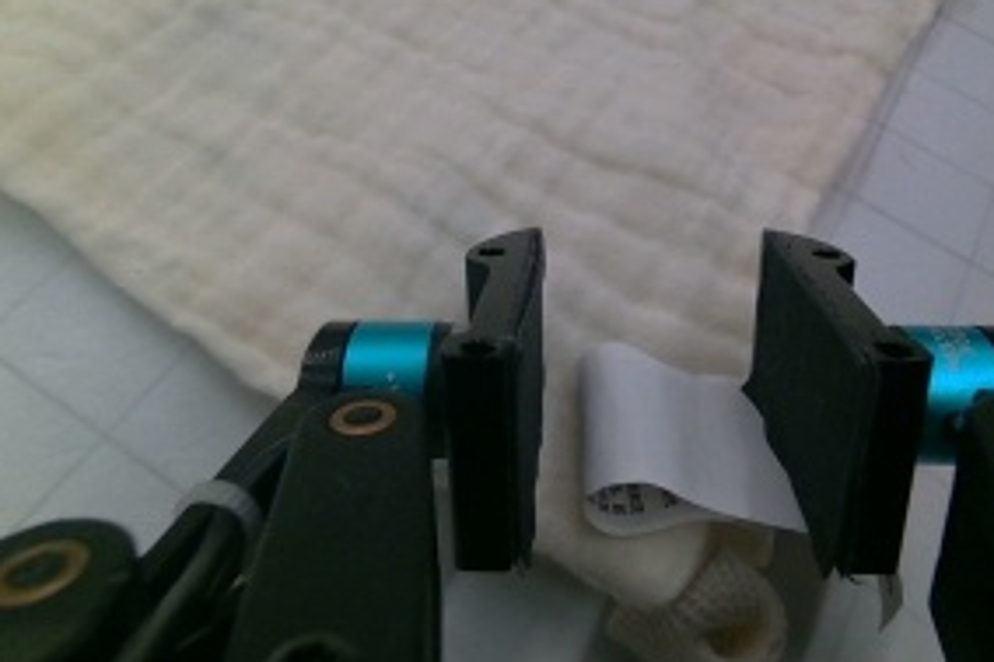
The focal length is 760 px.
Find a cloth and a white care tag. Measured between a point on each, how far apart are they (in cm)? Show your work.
Cloth: at (306, 57), depth: about 13.6 cm
White care tag: at (677, 457), depth: about 8.6 cm
Gap across the image: about 8.4 cm
Depth gap = 13.6 - 8.6 = 5.0 cm
Total distance = sqrt(gap across the image^2 + depth gap^2) = sqrt(8.4^2 + 5.0^2) = 9.8 cm
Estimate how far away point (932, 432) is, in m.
0.074
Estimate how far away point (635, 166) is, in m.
0.134
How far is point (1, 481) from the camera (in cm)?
9.5
